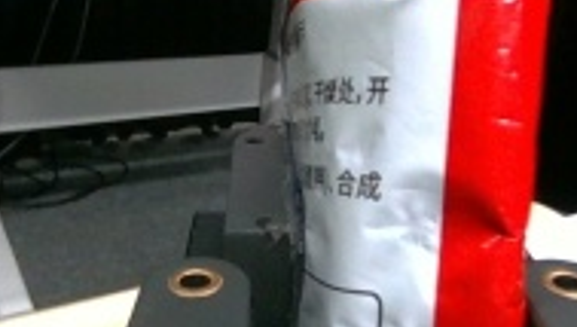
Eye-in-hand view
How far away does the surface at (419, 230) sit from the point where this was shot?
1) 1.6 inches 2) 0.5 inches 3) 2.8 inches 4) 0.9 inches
3) 2.8 inches
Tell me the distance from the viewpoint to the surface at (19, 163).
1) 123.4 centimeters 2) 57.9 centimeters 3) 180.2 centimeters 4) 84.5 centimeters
3) 180.2 centimeters
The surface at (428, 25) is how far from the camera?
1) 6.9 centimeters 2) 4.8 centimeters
1) 6.9 centimeters
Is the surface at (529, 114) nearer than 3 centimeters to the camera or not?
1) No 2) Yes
1) No
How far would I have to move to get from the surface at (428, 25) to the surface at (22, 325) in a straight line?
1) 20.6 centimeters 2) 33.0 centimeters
2) 33.0 centimeters
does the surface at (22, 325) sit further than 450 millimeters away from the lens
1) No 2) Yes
1) No
